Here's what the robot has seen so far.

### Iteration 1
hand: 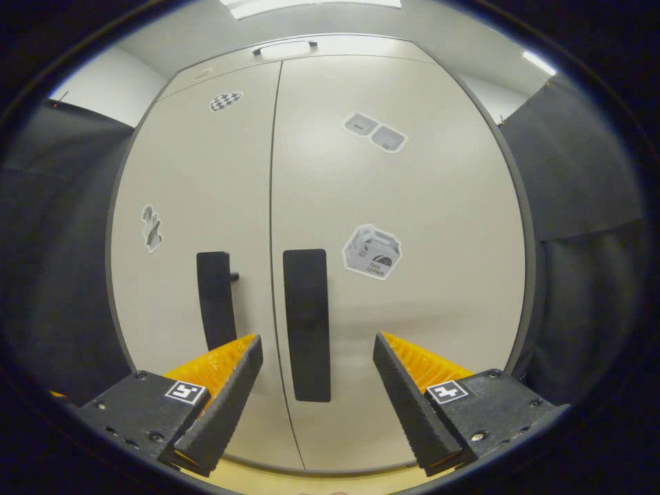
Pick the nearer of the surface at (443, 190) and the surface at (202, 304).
the surface at (202, 304)

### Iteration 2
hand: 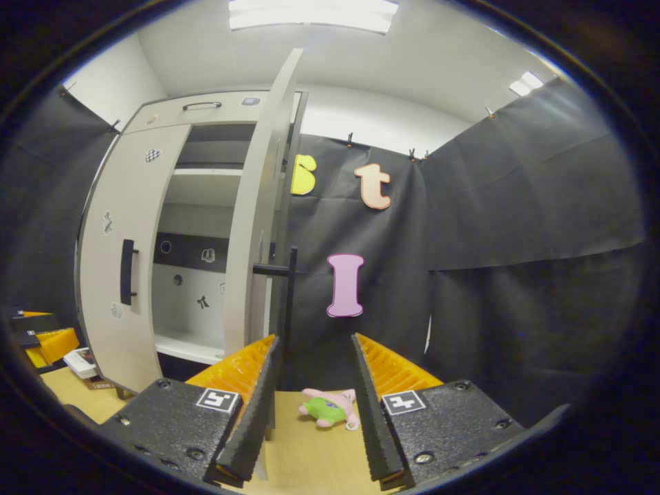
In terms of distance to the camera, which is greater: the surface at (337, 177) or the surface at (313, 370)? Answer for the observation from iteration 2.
the surface at (337, 177)
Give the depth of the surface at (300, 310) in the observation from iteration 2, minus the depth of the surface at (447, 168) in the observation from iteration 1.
72.1 cm
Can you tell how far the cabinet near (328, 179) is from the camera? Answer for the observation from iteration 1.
18.5 cm
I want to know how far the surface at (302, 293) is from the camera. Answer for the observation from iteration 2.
91.2 cm
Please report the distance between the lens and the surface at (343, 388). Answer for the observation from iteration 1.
17.1 cm
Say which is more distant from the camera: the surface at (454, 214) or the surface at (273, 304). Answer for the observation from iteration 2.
the surface at (454, 214)
